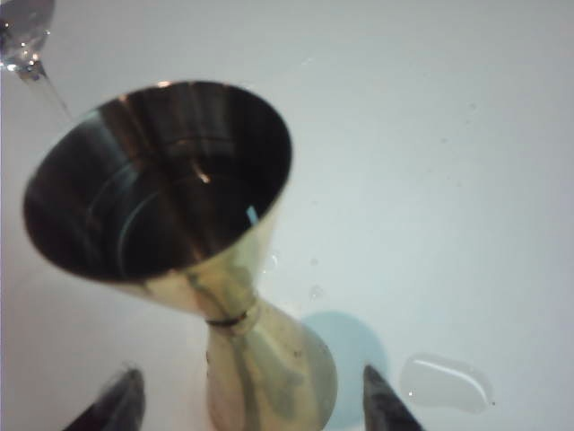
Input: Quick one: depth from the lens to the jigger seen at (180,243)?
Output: 8.8 cm
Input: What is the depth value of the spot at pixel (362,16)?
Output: 32.3 cm
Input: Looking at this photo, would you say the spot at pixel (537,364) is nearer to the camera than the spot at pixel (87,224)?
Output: nope
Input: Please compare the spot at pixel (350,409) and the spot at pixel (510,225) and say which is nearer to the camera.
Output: the spot at pixel (350,409)
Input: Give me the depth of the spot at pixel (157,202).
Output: 8.4 cm
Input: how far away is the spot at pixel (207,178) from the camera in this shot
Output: 8.5 cm
